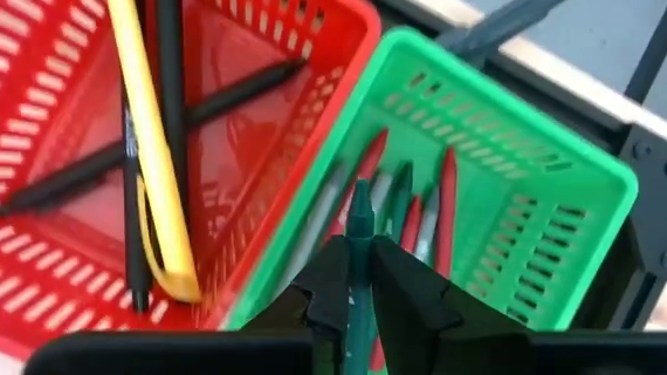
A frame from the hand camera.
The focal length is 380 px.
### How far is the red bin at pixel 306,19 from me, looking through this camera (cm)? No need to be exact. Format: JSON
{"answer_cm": 14}

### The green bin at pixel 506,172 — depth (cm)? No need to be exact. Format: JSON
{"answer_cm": 19}

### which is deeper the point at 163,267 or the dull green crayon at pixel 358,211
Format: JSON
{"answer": "point at 163,267"}

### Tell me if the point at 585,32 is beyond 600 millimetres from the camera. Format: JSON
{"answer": true}

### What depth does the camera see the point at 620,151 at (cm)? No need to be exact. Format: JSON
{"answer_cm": 18}

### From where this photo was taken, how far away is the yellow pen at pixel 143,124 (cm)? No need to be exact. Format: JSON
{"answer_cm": 14}

